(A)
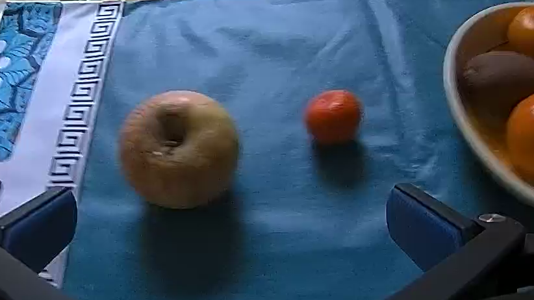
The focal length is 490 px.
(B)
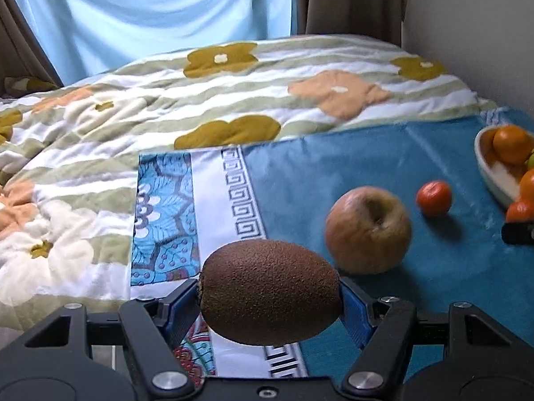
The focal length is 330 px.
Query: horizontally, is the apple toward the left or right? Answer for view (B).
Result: right
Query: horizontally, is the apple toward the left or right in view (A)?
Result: left
